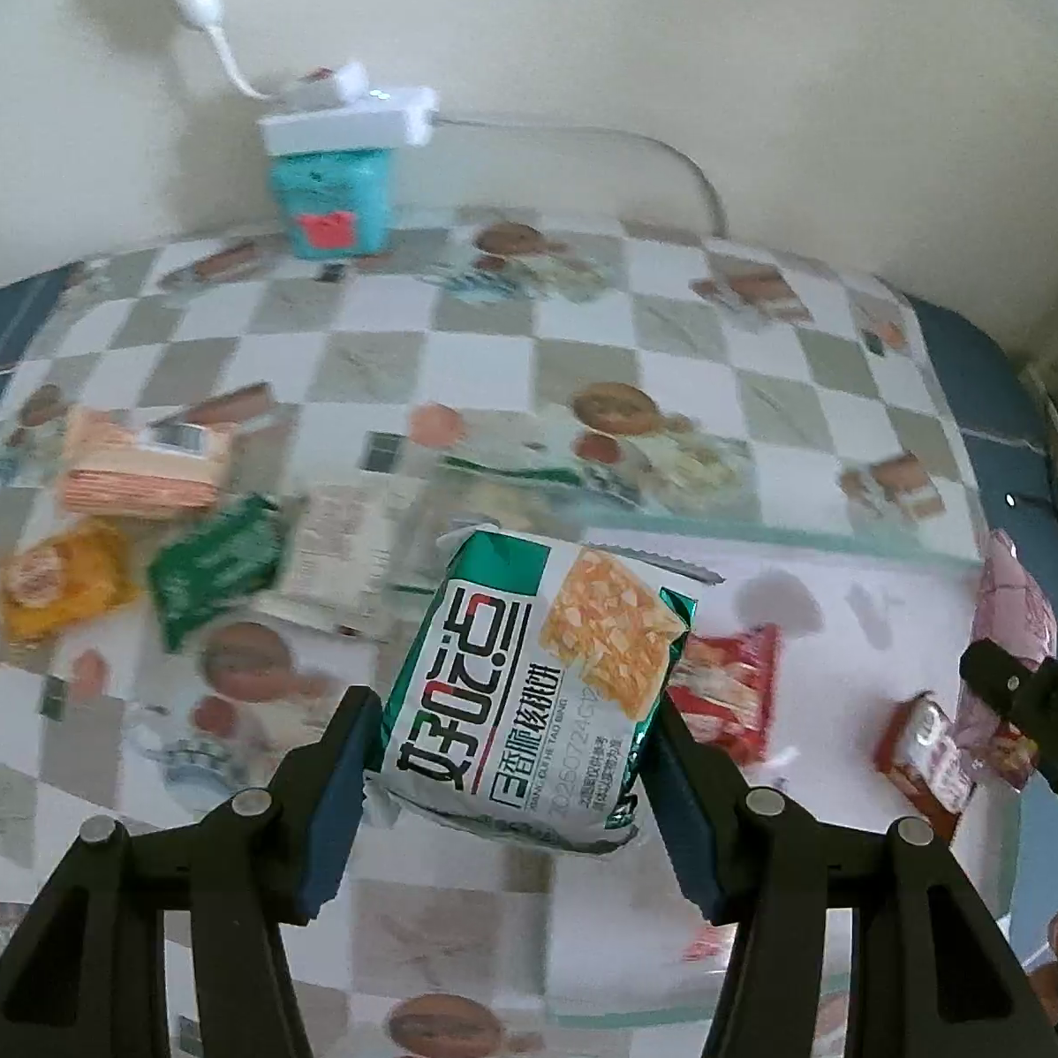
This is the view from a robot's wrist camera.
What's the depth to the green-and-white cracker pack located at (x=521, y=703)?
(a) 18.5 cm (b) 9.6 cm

b

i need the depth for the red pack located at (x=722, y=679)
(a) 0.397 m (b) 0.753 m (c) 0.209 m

c

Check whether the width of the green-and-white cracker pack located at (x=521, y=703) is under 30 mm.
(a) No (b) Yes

a

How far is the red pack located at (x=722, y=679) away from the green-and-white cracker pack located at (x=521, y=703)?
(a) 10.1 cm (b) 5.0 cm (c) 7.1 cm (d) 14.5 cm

d

